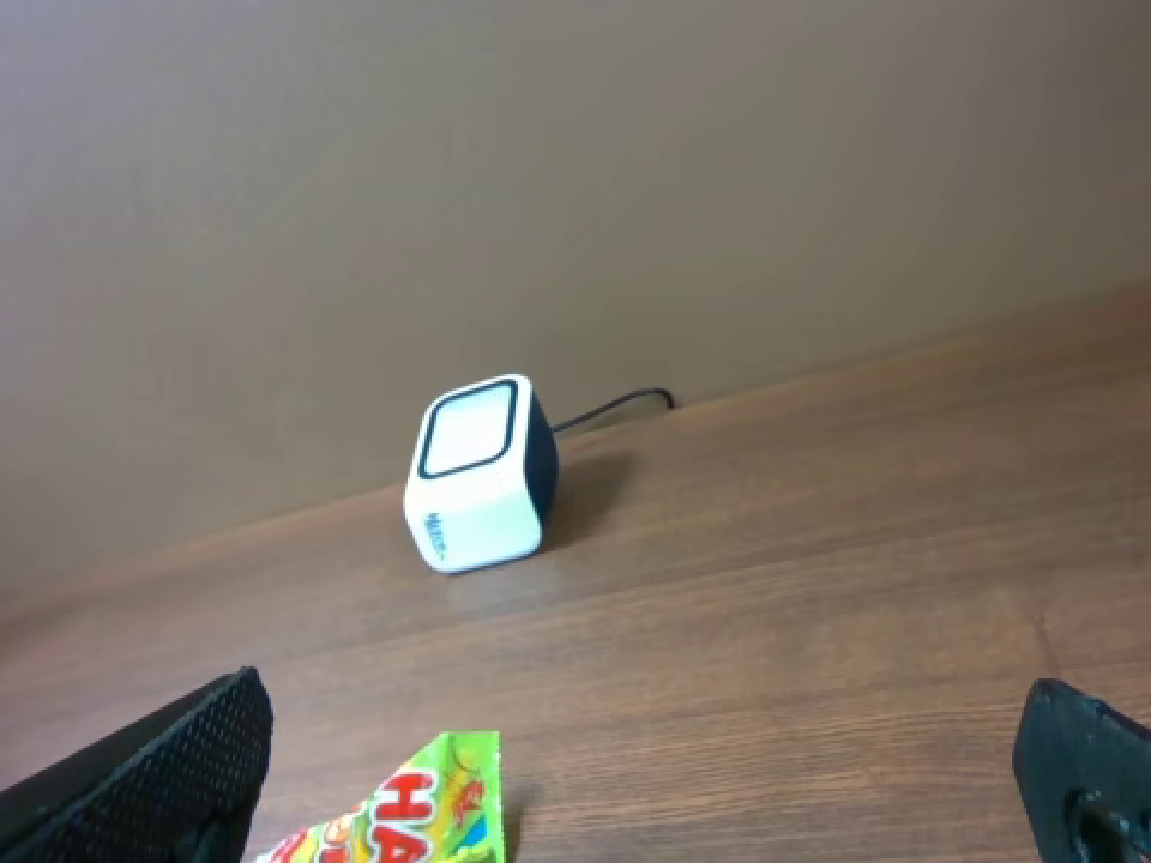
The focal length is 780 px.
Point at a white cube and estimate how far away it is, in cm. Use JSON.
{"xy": [483, 483], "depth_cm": 50.3}
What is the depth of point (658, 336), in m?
0.623
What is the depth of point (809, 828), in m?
0.278
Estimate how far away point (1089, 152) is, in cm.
52.5
